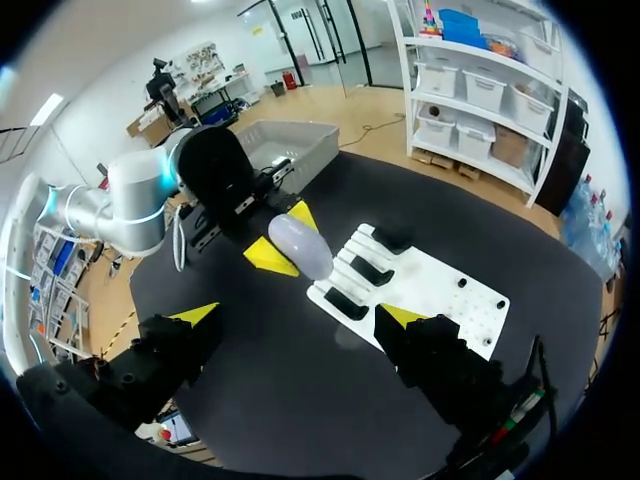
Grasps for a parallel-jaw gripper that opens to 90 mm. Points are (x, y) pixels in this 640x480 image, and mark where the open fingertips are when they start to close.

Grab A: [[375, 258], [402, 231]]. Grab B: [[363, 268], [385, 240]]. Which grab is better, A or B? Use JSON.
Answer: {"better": "A", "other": "finger_hits_object"}

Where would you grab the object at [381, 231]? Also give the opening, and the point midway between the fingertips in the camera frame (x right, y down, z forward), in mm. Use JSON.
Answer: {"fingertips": [[386, 267], [391, 225]], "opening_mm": 77, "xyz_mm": [128, 19, 311]}

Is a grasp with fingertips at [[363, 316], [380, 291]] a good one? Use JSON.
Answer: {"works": false, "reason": "misses"}

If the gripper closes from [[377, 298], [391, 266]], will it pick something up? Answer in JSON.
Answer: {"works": true}

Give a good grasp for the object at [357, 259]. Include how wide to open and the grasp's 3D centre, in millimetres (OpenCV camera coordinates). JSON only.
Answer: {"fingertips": [[363, 287], [378, 264]], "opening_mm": 42, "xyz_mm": [92, 61, 292]}

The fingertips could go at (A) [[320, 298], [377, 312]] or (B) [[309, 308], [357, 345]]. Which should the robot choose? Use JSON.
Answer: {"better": "A", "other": "misses"}

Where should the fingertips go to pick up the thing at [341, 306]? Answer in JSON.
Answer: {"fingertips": [[338, 320], [356, 296]]}

